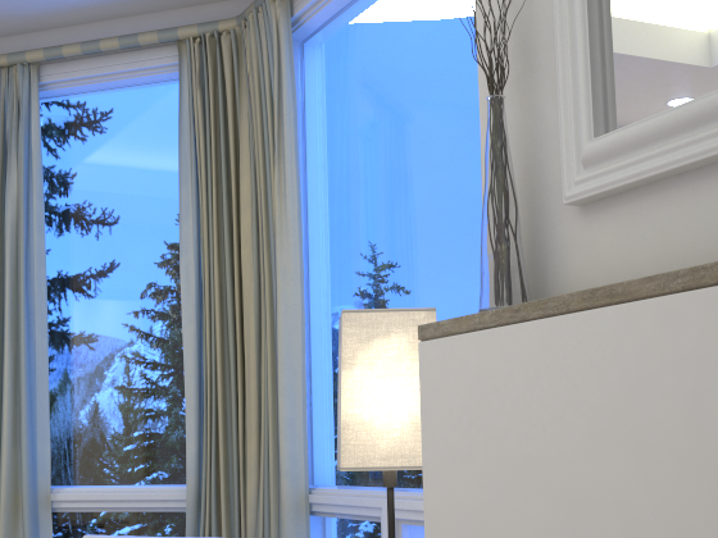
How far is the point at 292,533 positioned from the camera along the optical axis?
337 centimetres

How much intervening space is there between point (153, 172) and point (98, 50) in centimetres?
47

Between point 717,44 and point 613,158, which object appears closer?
point 717,44

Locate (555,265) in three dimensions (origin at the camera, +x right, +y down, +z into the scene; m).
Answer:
(0.30, 0.00, 1.78)

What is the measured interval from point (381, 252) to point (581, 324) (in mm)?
1691

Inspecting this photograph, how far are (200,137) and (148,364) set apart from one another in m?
0.81

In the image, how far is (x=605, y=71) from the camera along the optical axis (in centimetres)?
169

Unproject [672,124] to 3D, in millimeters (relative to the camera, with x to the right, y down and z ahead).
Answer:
(405, -186, 1525)

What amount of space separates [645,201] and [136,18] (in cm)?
286

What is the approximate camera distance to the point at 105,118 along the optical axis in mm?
4146

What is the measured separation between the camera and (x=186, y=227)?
3.85 metres

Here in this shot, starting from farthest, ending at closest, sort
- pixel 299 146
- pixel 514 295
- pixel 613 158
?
pixel 299 146
pixel 514 295
pixel 613 158

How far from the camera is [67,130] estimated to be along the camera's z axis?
13.7 feet

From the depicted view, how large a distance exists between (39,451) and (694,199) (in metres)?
2.94

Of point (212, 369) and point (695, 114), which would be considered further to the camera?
point (212, 369)

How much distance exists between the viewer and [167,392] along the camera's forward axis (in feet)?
12.9

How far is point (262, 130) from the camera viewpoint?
3703mm

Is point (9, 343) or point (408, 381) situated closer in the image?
point (408, 381)

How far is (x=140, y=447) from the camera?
3919 mm

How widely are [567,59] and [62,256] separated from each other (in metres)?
2.76

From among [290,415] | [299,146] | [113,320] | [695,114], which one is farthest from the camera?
[113,320]

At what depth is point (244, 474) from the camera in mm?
3676

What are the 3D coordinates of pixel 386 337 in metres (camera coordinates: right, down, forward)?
(0.05, 0.14, 2.25)
